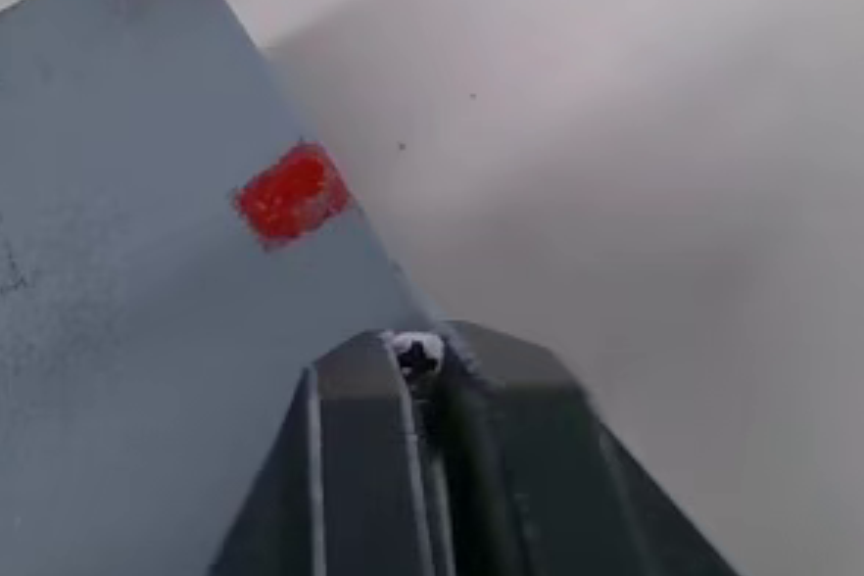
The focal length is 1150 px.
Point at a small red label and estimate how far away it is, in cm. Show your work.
Pixel: (301, 189)
Opposite edges: (251, 223), (334, 168)
Apparent size = sqrt((334 - 251)**2 + (223 - 168)**2) = 100 px
Physical size ~ 1.1 cm
Depth = focal length * physical size / apparent size = 1150 * 1.1 / 100 = 12.7 cm
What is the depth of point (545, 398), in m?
0.077
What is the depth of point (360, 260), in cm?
11.5
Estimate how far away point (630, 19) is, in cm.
19.8
